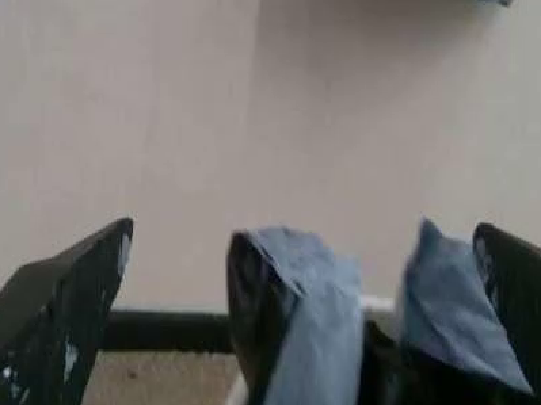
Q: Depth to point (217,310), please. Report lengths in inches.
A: 22.9 inches
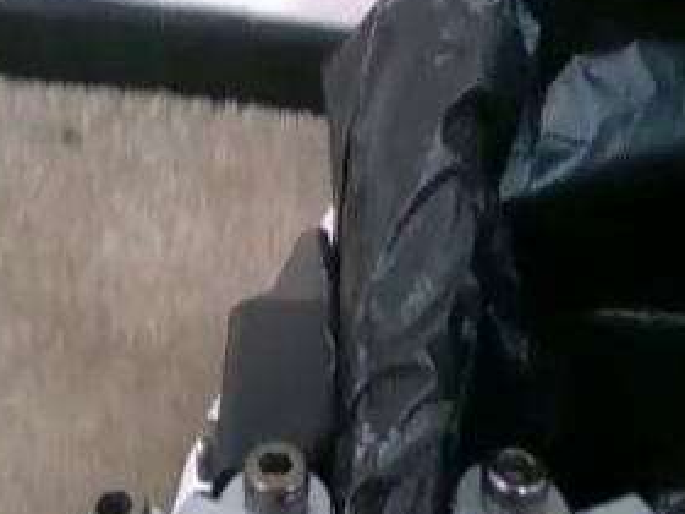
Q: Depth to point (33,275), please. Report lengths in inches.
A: 16.1 inches
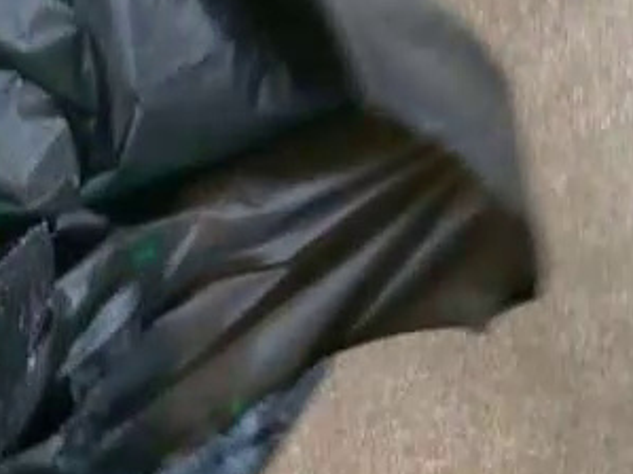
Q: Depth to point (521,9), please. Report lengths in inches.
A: 20.3 inches
